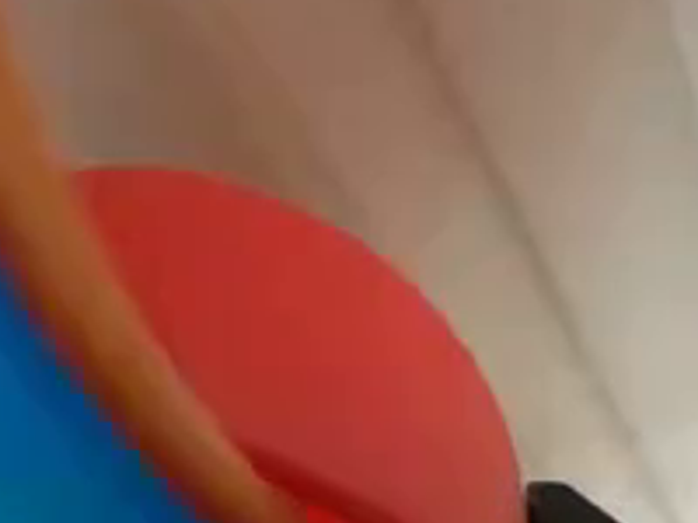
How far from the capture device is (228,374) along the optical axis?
73 mm

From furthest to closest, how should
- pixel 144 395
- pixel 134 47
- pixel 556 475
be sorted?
pixel 556 475 > pixel 134 47 > pixel 144 395

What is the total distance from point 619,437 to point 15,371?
109mm

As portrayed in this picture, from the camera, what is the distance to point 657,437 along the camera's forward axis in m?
0.152

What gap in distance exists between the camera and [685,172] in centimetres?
12.1

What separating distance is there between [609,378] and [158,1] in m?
0.073

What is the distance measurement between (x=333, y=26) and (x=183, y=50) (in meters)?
0.017

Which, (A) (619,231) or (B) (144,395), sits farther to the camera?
(A) (619,231)

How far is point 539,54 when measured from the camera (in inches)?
4.51

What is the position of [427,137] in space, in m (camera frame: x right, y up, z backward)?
(0.009, 0.013, -0.124)

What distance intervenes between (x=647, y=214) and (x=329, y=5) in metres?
0.042

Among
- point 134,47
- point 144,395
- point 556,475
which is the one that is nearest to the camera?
point 144,395

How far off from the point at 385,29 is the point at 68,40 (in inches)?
1.37

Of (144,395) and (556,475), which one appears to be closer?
(144,395)

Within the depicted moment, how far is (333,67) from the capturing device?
0.395 ft

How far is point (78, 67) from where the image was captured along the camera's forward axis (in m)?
0.127

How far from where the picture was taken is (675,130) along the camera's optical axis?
0.117m

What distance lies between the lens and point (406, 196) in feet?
0.429

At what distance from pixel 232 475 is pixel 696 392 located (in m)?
0.090

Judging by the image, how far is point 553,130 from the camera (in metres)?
0.120

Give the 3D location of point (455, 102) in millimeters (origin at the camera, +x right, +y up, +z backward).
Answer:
(11, 17, -120)

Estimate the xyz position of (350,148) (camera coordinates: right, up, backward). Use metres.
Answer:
(0.000, 0.012, -0.127)
